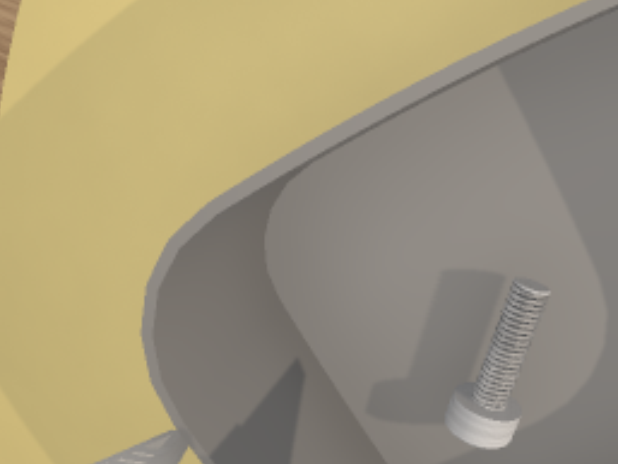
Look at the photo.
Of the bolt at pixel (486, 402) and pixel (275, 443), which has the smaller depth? Pixel (275, 443) is closer.
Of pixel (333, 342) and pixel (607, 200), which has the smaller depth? Pixel (607, 200) is closer.
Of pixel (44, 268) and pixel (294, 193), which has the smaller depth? Pixel (294, 193) is closer.
